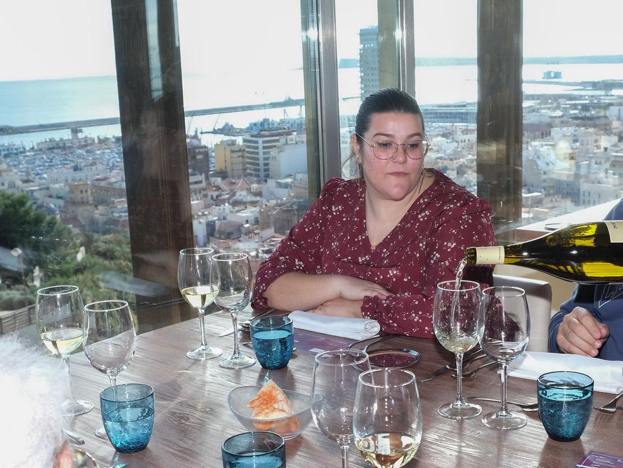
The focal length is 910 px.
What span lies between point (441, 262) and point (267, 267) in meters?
0.52

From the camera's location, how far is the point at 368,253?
267 cm

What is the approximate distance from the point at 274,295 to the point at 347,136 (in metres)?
1.64

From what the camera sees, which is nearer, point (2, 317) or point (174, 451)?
point (174, 451)

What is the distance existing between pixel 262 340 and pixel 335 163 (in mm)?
2175

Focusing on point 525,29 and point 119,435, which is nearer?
point 119,435

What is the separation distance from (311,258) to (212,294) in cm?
81

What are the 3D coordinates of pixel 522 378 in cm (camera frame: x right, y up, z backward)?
(42, -29, -179)

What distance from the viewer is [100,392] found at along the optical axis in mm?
1769

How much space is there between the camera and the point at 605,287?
2.30 m

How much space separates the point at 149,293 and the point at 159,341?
1.33 metres

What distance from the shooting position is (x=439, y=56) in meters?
4.33

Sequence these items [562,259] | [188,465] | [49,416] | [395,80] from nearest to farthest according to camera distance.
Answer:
[49,416] < [188,465] < [562,259] < [395,80]

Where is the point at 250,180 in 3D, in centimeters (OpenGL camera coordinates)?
(-25, 21, -378)

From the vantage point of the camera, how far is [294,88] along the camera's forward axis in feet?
12.7

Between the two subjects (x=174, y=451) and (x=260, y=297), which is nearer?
(x=174, y=451)

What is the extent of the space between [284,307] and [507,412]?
999 mm

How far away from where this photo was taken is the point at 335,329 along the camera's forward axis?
2.16m

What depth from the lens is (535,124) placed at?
4.74m

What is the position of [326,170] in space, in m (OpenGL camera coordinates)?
(0.07, 0.27, -3.97)

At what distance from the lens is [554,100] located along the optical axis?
479 centimetres

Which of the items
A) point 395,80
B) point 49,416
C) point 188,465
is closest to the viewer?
point 49,416

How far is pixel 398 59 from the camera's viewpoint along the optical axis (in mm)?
4164
